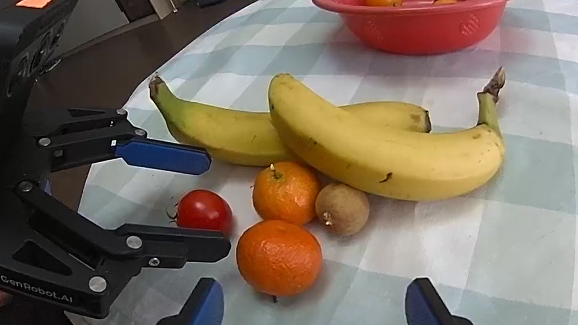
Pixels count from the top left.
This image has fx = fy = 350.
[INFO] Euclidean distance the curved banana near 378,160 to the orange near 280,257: 0.061m
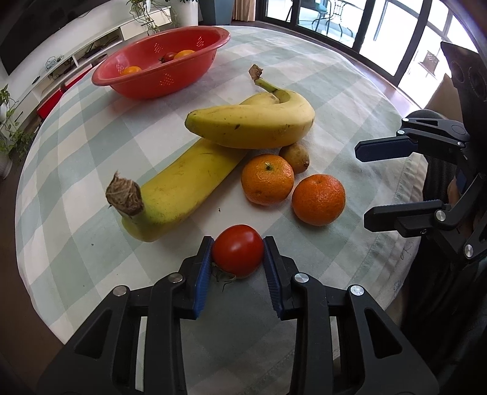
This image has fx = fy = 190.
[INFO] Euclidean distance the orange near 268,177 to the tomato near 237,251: 0.051m
